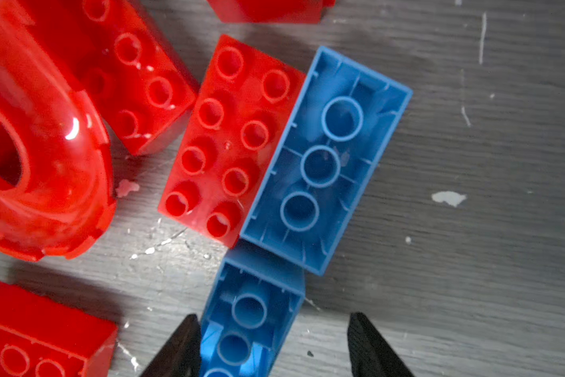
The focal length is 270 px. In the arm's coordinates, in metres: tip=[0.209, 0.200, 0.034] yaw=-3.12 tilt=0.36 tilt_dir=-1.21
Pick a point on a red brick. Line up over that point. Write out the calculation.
Red brick: at (228, 139)
Going straight down, the gripper lands at: (284, 320)
Gap right in the image ≈ -0.020 m
Gap up in the image ≈ 0.061 m
Image right, in the arm's axes = (cos(yaw), sin(yaw)) = (cos(-3.12), sin(-3.12)) = (-1.000, -0.022)
Image up, in the arm's axes = (-sin(yaw), cos(yaw)) = (0.022, -1.000)
Move = gap right * image right + gap up * image up = -0.020 * (-1.000, -0.022) + 0.061 * (0.022, -1.000) = (0.021, -0.061) m
Target = tip + move = (0.209, 0.200) + (0.021, -0.061) = (0.230, 0.139) m
Distance to move = sqrt(0.021^2 + (-0.061)^2) = 0.065 m
Already lined up (within 0.02 m)? 0.065 >= 0.02, so no
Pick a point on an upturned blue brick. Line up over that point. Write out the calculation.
Upturned blue brick: at (243, 347)
Going straight down, the gripper lands at: (284, 320)
Gap right in the image ≈ -0.016 m
Gap up in the image ≈ -0.014 m
Image right, in the arm's axes = (cos(yaw), sin(yaw)) = (cos(-3.12), sin(-3.12)) = (-1.000, -0.022)
Image up, in the arm's axes = (-sin(yaw), cos(yaw)) = (0.022, -1.000)
Move = gap right * image right + gap up * image up = -0.016 * (-1.000, -0.022) + (-0.014) * (0.022, -1.000) = (0.016, 0.014) m
Target = tip + move = (0.209, 0.200) + (0.016, 0.014) = (0.225, 0.214) m
Distance to move = sqrt(0.016^2 + 0.014^2) = 0.021 m
Already lined up (within 0.02 m)? 0.021 >= 0.02, so no
